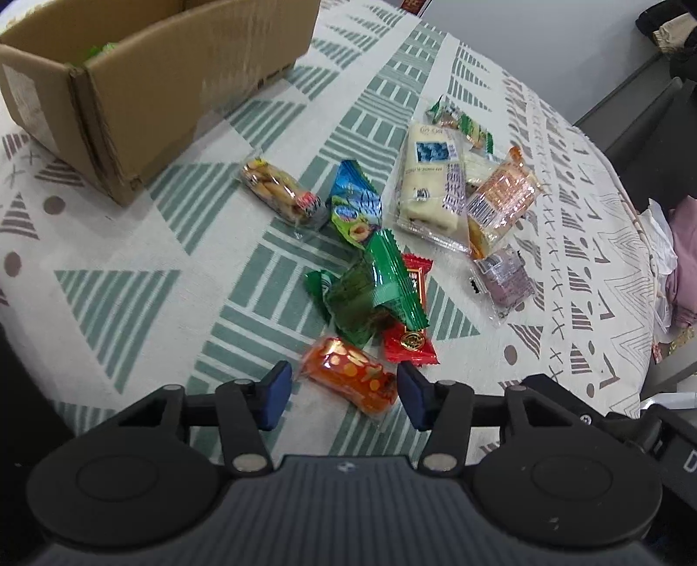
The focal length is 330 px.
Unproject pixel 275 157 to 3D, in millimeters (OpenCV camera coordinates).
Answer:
(-46, -86, 196)

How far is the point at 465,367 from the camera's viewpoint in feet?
0.63

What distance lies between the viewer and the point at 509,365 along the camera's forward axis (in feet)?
0.67

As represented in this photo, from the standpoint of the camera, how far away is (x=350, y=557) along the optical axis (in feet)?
0.12

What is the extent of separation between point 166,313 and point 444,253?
178 mm

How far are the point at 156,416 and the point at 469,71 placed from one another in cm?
54.4

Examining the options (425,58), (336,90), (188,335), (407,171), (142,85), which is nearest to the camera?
(142,85)

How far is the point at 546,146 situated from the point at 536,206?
16.3 cm

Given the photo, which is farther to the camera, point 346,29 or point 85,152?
point 346,29

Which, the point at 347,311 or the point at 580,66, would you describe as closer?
the point at 347,311

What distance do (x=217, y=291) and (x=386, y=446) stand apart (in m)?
0.12

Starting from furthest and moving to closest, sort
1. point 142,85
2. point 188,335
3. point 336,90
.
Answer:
point 336,90 → point 188,335 → point 142,85

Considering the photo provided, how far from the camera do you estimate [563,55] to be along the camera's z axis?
35.59 inches

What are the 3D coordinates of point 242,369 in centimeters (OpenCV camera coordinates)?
(-5.0, 3.9, 15.0)

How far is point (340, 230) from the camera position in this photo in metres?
0.16

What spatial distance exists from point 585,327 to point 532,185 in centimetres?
15.2

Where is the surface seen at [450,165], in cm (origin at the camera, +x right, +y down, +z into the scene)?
(7.3, -8.6, 20.4)

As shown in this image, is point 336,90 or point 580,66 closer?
point 336,90

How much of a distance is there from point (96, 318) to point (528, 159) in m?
0.45

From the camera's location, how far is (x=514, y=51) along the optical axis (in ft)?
3.34

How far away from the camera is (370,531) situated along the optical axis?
4.2cm

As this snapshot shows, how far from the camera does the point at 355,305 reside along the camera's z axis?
0.511 ft

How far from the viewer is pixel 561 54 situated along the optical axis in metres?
0.90
